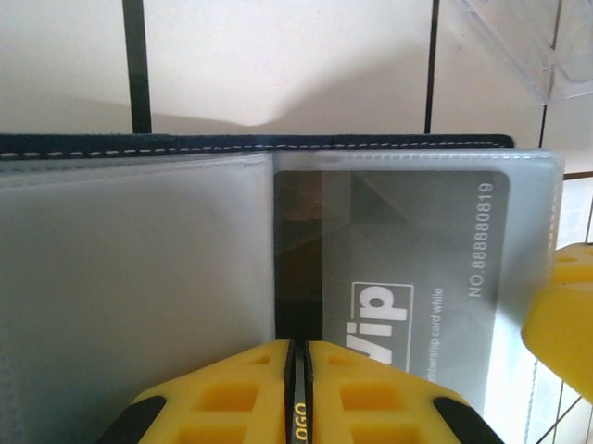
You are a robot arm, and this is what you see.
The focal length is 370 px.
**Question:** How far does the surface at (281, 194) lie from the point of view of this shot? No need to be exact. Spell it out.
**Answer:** nine centimetres

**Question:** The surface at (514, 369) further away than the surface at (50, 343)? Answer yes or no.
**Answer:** yes

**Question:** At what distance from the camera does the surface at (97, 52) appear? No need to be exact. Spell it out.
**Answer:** seven centimetres

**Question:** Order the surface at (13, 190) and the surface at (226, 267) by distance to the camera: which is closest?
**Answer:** the surface at (13, 190)

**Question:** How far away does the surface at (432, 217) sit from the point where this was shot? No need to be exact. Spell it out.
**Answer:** eight centimetres

